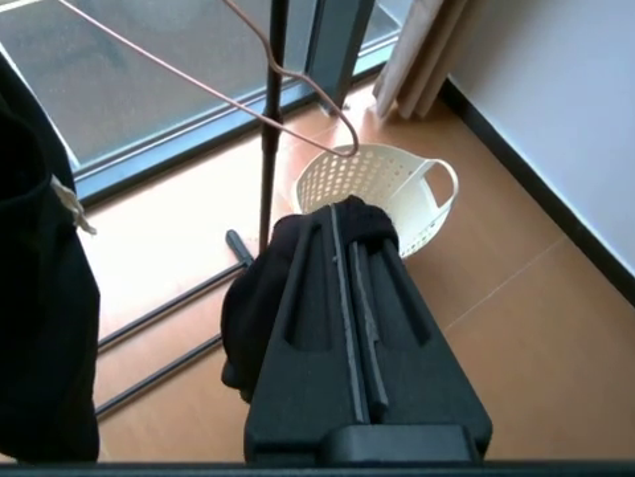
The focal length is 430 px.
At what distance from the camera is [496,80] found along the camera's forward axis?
1.517 m

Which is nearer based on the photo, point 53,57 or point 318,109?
point 53,57

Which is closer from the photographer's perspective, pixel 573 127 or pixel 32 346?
pixel 32 346

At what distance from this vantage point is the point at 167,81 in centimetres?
127.1

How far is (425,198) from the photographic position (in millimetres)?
1204

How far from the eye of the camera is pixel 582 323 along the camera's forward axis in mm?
1423

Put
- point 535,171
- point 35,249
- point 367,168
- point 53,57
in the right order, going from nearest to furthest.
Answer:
point 35,249 → point 53,57 → point 367,168 → point 535,171

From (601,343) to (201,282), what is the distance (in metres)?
1.296

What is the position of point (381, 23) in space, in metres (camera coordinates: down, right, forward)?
(-0.839, 0.249, 1.677)

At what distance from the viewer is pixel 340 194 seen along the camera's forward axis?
1.386 metres

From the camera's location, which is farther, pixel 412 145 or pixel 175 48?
pixel 412 145

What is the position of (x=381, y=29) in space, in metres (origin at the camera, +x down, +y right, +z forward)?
(-0.818, 0.250, 1.686)

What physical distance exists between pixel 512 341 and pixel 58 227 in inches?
51.49

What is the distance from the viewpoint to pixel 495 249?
1490mm

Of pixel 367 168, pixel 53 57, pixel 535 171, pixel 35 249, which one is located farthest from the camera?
pixel 535 171

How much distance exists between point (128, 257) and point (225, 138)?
1.696 ft

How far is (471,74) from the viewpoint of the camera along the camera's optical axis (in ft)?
5.244

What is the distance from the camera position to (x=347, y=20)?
1224mm

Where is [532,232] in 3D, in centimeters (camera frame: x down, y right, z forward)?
(-2.1, 76.5, 154.2)

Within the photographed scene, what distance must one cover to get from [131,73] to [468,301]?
1.223 meters

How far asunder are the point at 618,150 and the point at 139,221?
4.900 ft

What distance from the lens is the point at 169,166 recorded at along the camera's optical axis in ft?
4.715

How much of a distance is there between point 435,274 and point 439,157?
0.470m
